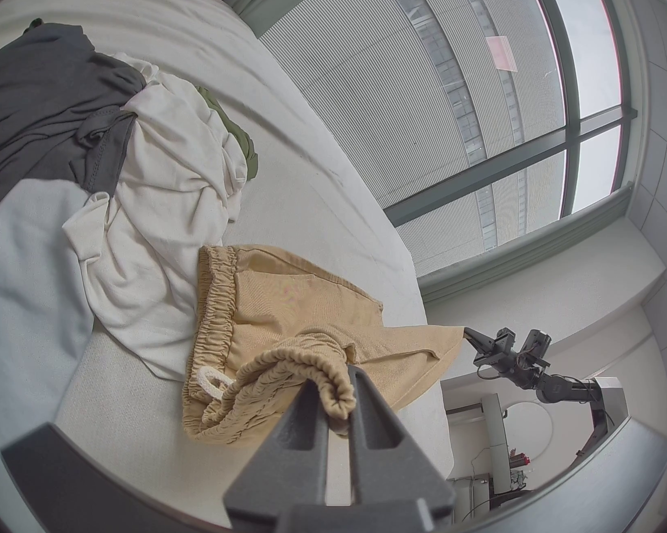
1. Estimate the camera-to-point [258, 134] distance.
13.8 inches
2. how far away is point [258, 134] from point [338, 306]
14.2 inches
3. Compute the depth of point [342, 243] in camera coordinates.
19.6 inches
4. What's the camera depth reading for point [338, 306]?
14.2 inches
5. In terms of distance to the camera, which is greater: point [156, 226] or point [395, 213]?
point [395, 213]
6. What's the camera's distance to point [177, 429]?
4.5 inches
